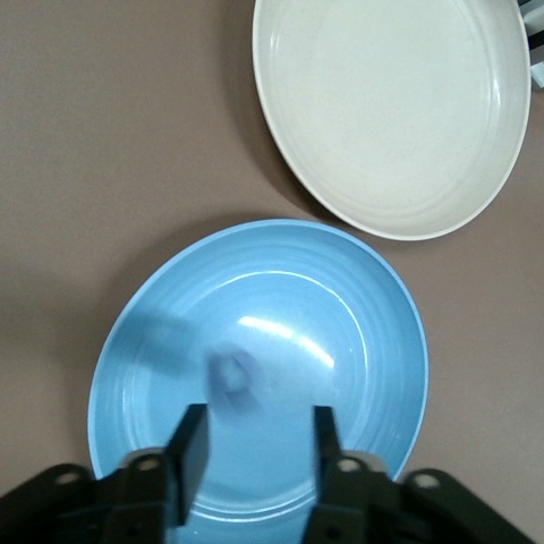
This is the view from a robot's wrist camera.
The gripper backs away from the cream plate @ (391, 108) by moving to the left.
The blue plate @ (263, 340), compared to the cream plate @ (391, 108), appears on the left side in the image.
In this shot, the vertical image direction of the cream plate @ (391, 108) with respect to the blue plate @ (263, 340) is up.
